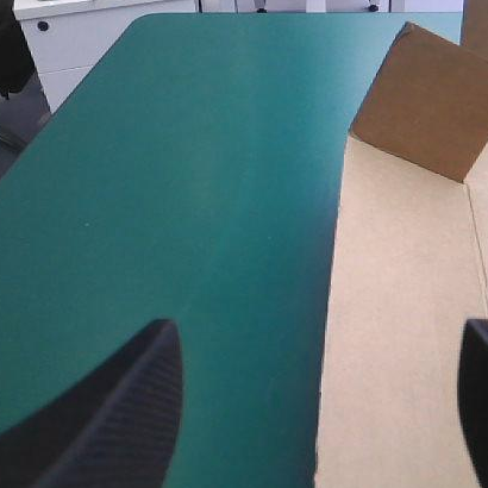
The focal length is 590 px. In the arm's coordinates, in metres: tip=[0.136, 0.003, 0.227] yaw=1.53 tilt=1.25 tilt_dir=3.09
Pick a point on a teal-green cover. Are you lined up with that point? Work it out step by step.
Teal-green cover: pixel (182, 189)
Spot straight below the gripper: below the image
Gap right in the image ≈ -0.103 m
Gap up in the image ≈ 0.307 m
Image right, in the arm's axes = (cos(yaw), sin(yaw)) = (cos(1.53), sin(1.53)) = (0.041, 0.999)
Image up, in the arm's axes = (-sin(yaw), cos(yaw)) = (-0.999, 0.041)
Move = gap right × image right + gap up × image up = -0.103 × (0.041, 0.999) + 0.307 × (-0.999, 0.041) = (-0.311, -0.090) m
Goal = tip + move = (0.136, 0.003) + (-0.311, -0.090) = (-0.175, -0.087) m
Length of the move = √((-0.311)² + (-0.090)²) = 0.324 m
Lined up (within 0.02 m)? 0.324 ≥ 0.02, so no
